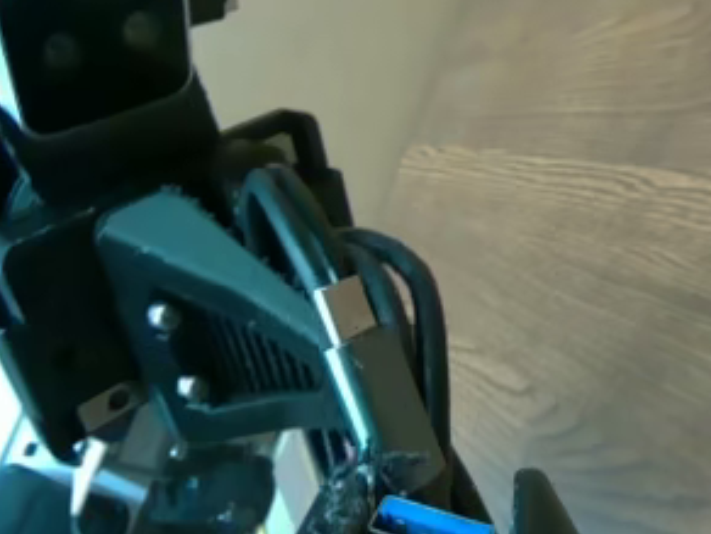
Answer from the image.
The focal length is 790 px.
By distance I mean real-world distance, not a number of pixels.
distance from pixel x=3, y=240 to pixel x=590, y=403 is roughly 36.2 cm
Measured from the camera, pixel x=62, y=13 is 17.4 cm away.
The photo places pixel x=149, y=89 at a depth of 19.6 cm.
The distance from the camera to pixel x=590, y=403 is 46.6 cm.
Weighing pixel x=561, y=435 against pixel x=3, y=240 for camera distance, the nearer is pixel x=3, y=240.
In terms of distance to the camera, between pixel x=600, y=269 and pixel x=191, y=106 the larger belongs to pixel x=600, y=269.
